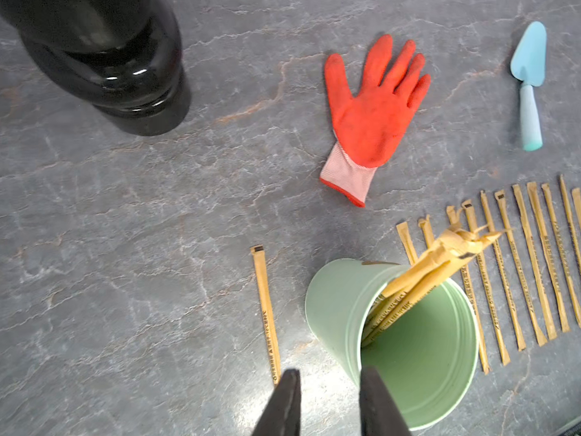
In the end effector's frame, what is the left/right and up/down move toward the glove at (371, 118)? Go 62 millimetres right and 45 millimetres up.
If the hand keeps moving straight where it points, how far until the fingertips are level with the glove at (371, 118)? Estimated 320 millimetres.
